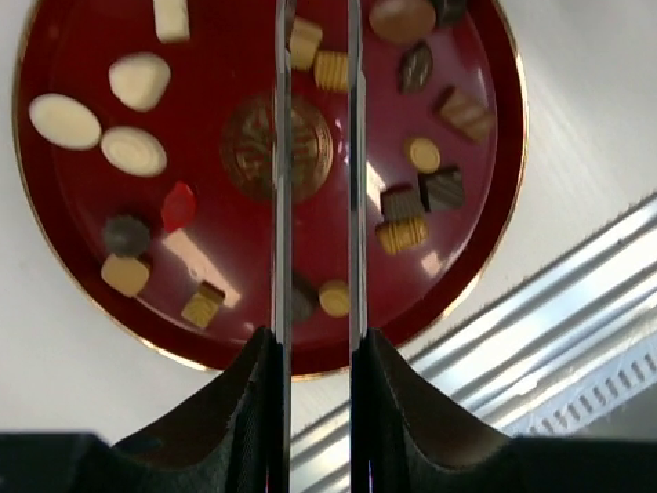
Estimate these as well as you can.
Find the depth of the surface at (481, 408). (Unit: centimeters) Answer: The depth is 40.2 centimeters.
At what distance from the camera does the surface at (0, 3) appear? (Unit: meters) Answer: Close to 0.321 meters.
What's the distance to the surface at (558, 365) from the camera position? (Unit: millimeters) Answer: The camera is 393 millimeters from the surface at (558, 365).
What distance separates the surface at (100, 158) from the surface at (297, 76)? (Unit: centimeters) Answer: Looks like 13.4 centimeters.
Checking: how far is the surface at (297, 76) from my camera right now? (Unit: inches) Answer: 13.0 inches or so.
